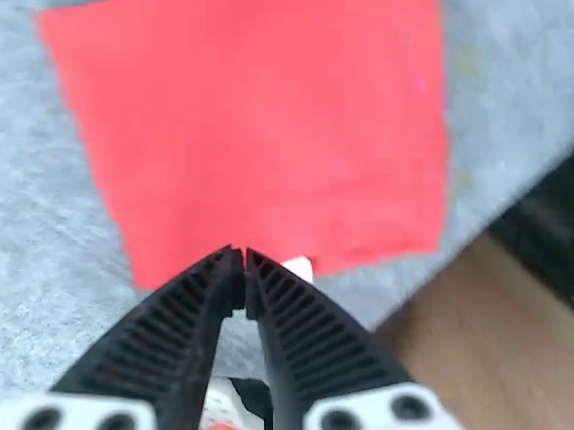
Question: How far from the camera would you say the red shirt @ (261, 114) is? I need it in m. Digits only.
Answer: 0.224

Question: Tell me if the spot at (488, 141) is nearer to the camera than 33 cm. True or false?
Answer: True.

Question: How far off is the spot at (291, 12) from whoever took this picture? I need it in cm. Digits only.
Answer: 20.7

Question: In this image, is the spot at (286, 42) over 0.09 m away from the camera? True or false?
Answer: True.

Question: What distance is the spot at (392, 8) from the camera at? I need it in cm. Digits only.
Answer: 20.9

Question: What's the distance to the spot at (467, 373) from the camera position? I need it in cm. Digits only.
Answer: 33.8

